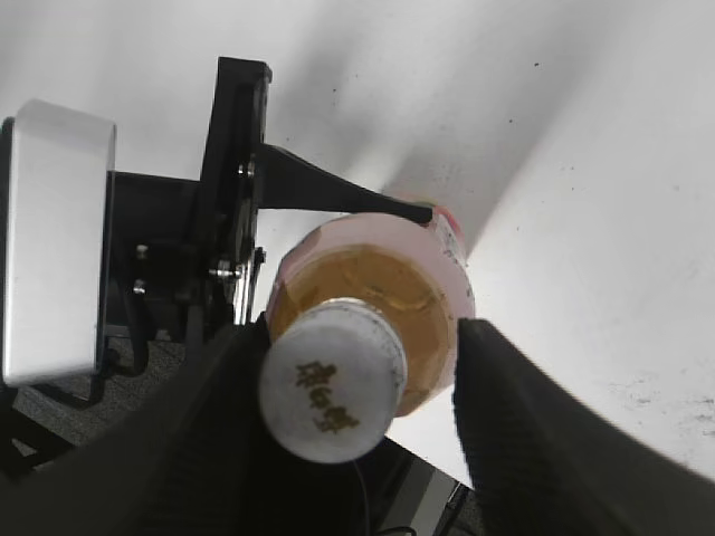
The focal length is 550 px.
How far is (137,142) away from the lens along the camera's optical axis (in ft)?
1.151

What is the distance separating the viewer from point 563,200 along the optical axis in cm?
29.8

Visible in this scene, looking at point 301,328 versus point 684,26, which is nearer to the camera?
point 301,328

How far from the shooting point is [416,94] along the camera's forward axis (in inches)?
12.09

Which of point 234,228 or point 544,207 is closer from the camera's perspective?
point 234,228

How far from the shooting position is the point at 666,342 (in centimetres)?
29.7

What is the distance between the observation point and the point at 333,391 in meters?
0.106

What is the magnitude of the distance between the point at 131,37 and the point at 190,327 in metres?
0.226

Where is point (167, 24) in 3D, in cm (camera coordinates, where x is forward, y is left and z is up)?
(33.4, 11.7, 13.5)

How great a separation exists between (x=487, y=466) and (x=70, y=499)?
67 millimetres

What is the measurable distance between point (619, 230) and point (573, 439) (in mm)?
247

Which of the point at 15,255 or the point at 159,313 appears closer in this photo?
the point at 15,255

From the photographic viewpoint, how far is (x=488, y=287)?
1.030ft

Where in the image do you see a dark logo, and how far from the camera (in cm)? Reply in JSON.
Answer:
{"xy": [334, 419], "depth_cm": 10.7}

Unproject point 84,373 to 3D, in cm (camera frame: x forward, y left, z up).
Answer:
(14.4, 7.2, -3.3)

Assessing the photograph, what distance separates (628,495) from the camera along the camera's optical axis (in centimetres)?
6.2

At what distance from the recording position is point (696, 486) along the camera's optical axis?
64 mm

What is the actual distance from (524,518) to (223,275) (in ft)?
0.454
